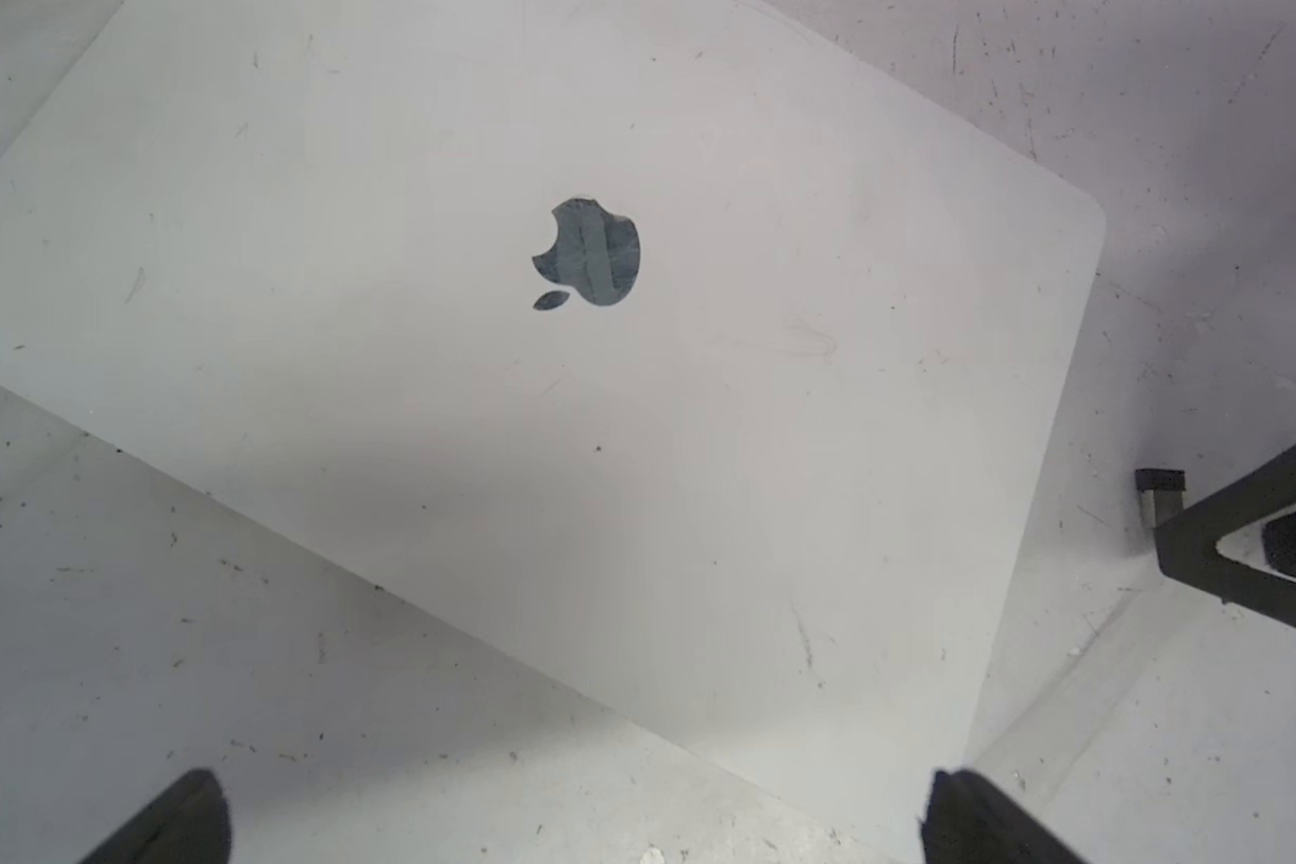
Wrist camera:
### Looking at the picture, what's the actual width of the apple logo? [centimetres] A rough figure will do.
Approx. 3 cm.

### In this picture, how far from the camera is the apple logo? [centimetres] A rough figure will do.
Approx. 21 cm.

